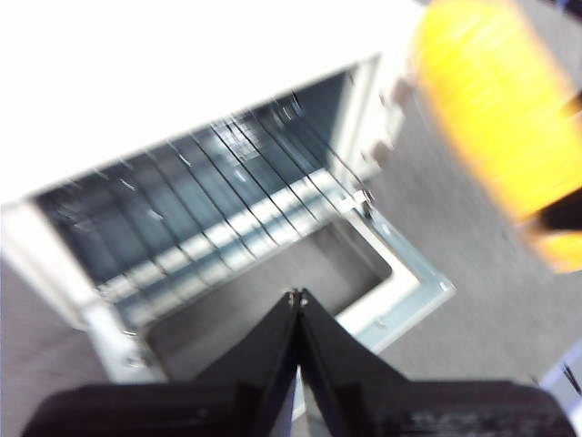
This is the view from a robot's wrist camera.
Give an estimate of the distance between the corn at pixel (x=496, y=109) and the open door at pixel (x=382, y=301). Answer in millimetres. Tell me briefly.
I get 254 mm.

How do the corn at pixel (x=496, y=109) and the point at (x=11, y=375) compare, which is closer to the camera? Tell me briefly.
The corn at pixel (x=496, y=109) is in front.

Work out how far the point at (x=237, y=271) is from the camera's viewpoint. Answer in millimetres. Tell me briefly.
That's 432 mm.

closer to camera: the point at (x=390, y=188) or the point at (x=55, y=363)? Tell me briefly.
The point at (x=55, y=363) is in front.

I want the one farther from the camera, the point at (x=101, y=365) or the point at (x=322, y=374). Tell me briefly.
Probably the point at (x=101, y=365).

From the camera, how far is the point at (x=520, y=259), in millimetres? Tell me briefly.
About 470 mm.

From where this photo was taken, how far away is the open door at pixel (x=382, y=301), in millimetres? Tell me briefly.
It's roughly 399 mm from the lens.

